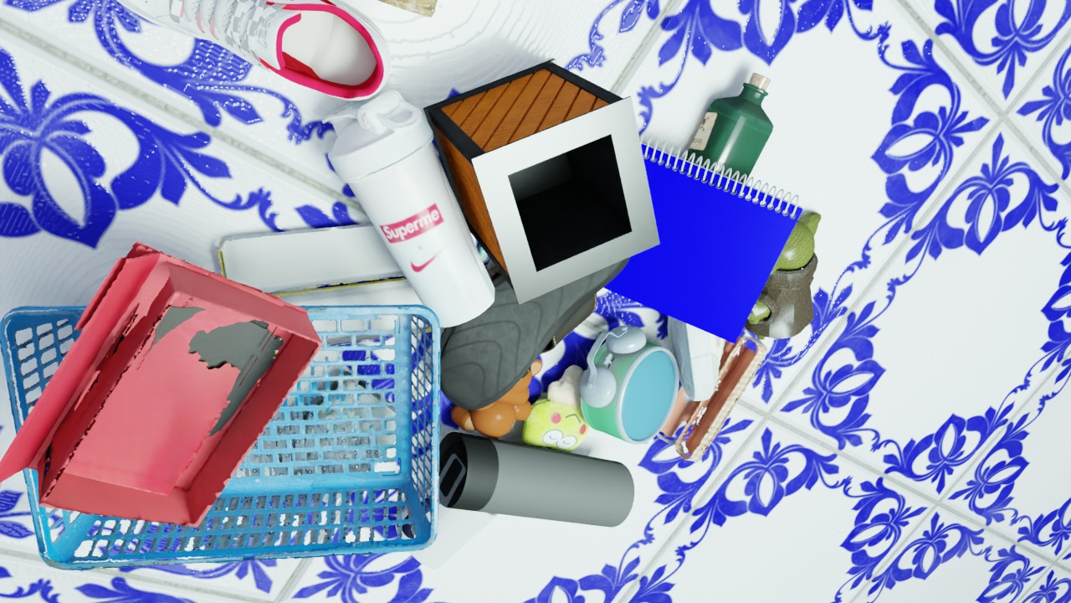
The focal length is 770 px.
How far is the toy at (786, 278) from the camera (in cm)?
93.3
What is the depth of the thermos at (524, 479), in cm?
90.4
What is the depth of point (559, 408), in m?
0.92
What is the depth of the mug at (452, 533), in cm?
91.5
